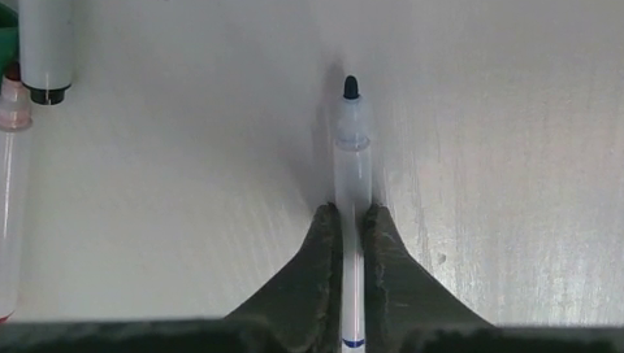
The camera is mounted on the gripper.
Which is nearer to us in this shot, pixel <343, 24> or pixel <589, 304>?
Pixel <343, 24>
Compare the depth of pixel <273, 39> and pixel <103, 251>. Which is farther?
Pixel <103, 251>
How far does pixel <389, 64> lie from the point of view of this shot? A rough figure will do.
123 mm
In this photo, does pixel <502, 173> lie less than 200 mm from the point the shot was taken from?
Yes
How far does pixel <34, 68> lie from the point of view of this shot? A rough figure will do.
124 mm
distance pixel <343, 24> and pixel <589, 304>
A rough figure will do.
115 mm
